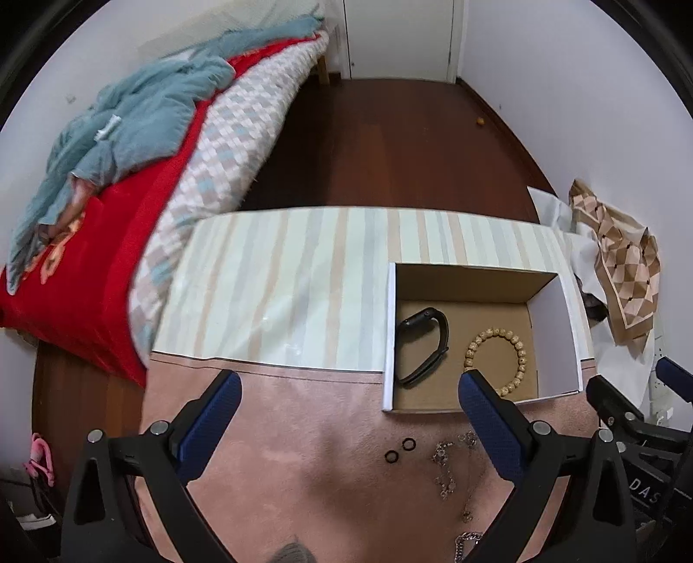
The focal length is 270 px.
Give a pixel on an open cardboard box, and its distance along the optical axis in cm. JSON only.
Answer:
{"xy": [555, 342], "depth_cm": 20.5}

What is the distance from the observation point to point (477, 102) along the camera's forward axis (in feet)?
4.407

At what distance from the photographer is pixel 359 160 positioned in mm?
1073

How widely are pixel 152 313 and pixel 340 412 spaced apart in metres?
0.271

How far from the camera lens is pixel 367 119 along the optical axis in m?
1.250

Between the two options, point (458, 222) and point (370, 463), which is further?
point (458, 222)

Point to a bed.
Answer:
(130, 173)

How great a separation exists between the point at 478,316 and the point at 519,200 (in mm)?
1004

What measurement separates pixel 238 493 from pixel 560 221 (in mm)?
971

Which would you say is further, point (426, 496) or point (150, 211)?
point (150, 211)

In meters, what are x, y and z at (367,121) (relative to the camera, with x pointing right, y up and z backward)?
(0.102, 0.954, -1.243)

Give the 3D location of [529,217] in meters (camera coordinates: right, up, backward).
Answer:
(0.760, 0.320, -0.893)

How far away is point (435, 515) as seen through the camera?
17.9 centimetres

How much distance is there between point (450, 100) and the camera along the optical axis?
1.380 meters

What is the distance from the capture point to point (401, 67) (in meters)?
1.501

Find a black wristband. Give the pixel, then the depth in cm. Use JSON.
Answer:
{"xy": [422, 347], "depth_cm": 25.6}

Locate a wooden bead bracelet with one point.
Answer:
(498,360)

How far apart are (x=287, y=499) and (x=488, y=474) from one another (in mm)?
199

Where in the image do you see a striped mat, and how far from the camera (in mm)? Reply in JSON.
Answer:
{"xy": [282, 286], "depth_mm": 296}

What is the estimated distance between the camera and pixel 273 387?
24.8 cm

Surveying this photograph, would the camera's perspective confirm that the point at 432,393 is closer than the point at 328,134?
Yes

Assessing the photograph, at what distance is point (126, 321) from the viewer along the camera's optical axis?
0.843ft
